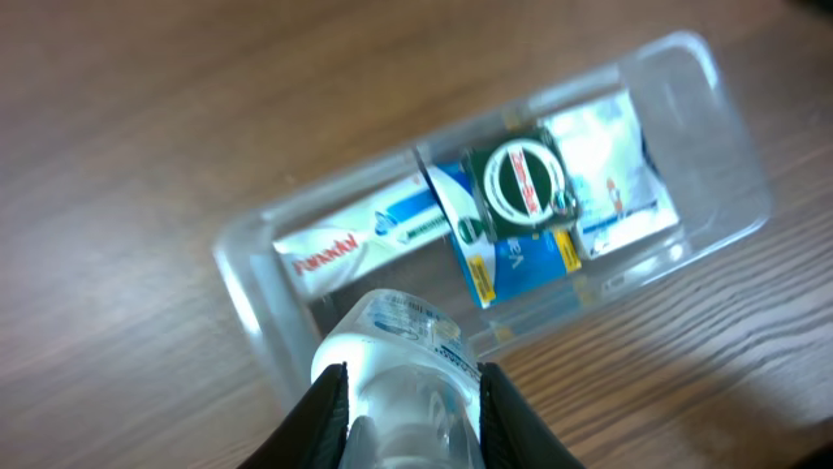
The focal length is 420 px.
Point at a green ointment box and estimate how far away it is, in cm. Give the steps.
Position in the image: (513, 167)
Edges: (504, 135), (536, 232)
Size in the image = sqrt((536 - 504)^2 + (232 - 135)^2) = 102 px
Real size: about 6.9 cm
Distance = focal length * real size / size in the image = 420 * 6.9 / 102 = 28.4 cm
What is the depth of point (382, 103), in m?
0.34
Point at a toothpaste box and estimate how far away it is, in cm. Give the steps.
Position in the image: (392, 222)
Edges: (289, 273), (435, 202)
Size in the image = sqrt((435 - 289)^2 + (273 - 202)^2) = 162 px
Real size: about 11.7 cm
Distance = focal length * real size / size in the image = 420 * 11.7 / 162 = 30.3 cm
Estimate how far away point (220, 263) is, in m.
0.33
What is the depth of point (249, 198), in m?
0.33
